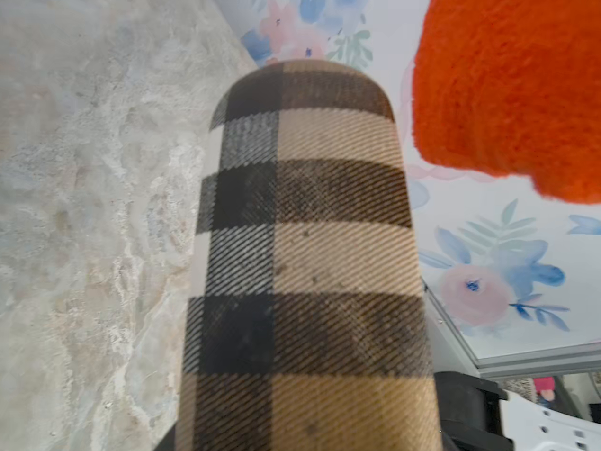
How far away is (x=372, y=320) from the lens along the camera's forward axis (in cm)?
7.4

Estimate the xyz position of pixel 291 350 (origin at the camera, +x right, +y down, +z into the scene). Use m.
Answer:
(-0.002, 0.026, 0.071)

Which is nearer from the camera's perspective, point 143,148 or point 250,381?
point 250,381

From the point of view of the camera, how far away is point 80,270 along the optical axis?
253 mm

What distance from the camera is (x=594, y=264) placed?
0.49 metres

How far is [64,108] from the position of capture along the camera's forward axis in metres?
0.29

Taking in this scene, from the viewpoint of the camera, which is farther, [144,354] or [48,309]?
[144,354]

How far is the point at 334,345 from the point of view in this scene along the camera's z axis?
0.235 ft

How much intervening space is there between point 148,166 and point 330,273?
0.30 meters

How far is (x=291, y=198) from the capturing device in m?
0.09

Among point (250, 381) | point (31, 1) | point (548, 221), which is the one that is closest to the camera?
point (250, 381)

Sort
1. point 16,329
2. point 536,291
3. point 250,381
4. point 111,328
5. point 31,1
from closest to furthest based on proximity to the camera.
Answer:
point 250,381
point 16,329
point 111,328
point 31,1
point 536,291

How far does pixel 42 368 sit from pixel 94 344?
3.2cm

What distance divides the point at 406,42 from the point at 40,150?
47.0 cm

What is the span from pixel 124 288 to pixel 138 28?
293mm

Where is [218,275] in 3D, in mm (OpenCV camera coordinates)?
(-21, 12, 80)

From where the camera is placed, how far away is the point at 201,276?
8.2cm

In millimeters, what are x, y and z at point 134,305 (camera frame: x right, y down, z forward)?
(-139, 63, 269)

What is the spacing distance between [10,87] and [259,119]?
29.5 centimetres

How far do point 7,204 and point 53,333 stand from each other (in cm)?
9.6

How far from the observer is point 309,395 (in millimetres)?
68

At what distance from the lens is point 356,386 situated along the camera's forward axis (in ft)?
0.23
